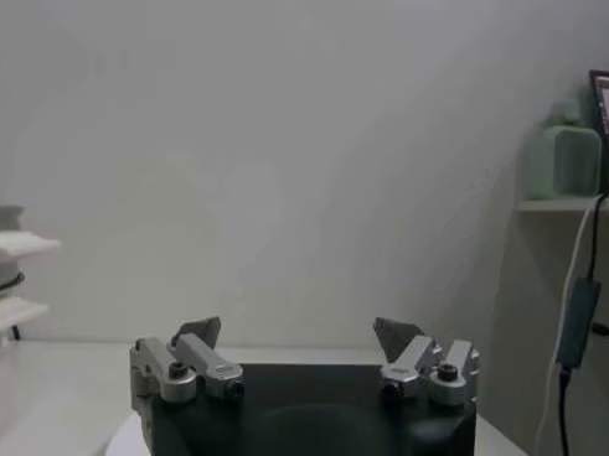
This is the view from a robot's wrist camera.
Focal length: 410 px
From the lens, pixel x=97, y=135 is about 25.5 inches away.
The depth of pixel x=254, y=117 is 27.2 inches.
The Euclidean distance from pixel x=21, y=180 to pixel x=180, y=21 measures 14.3 inches.
